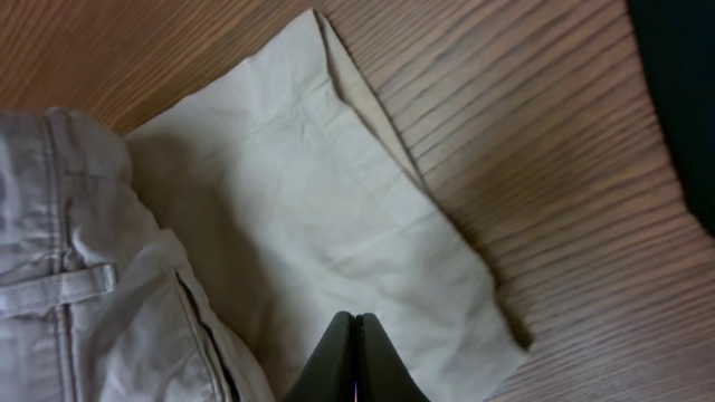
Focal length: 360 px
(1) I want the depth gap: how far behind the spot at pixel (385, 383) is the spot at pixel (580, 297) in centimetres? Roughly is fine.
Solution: By about 16 centimeters.
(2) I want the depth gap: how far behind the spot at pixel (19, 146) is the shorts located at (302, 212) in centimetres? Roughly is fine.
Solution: By about 7 centimeters.
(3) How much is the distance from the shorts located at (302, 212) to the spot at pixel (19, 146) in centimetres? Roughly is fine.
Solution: roughly 16 centimeters
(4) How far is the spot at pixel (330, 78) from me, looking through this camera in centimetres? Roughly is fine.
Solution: 24 centimeters from the camera.
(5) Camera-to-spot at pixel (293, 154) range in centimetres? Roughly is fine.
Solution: Somewhere near 25 centimeters.
